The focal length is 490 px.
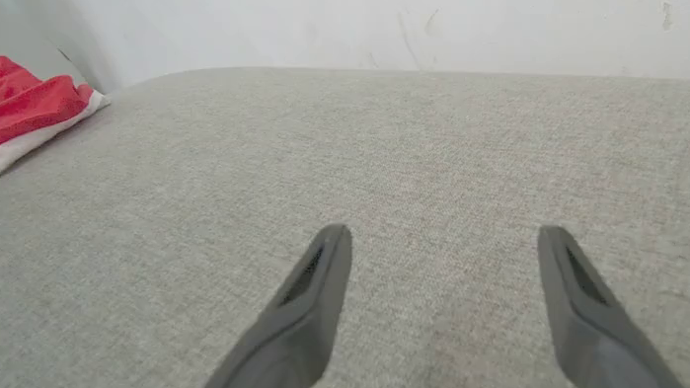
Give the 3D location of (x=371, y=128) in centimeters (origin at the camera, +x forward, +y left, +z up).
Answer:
(24.3, -1.3, 3.2)

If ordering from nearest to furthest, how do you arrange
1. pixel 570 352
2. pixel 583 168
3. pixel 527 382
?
pixel 570 352 → pixel 527 382 → pixel 583 168

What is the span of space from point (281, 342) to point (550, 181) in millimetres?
116

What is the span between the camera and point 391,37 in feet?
1.759

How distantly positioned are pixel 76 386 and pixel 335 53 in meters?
0.520

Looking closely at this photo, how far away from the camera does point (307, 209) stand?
19.0 cm

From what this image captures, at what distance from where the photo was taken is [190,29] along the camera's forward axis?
0.788 metres

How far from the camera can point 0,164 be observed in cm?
33.6

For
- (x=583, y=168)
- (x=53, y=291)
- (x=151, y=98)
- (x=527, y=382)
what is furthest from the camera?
(x=151, y=98)

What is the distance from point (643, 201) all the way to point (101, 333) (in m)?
0.171

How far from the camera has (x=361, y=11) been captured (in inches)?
21.30

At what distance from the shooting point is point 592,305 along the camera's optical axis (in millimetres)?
79

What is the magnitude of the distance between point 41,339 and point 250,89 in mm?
226

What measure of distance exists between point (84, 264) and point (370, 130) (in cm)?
12.7

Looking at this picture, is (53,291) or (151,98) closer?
(53,291)

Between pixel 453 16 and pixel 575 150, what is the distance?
13.01 inches

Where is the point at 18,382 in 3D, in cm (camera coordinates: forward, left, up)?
(15.8, 9.1, -5.3)

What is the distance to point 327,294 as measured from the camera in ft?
0.311

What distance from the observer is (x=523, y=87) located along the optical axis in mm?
243

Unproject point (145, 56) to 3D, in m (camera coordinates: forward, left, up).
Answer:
(0.935, 0.345, 0.242)

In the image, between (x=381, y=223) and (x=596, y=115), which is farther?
(x=596, y=115)

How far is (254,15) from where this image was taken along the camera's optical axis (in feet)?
2.197

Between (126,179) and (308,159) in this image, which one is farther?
(126,179)
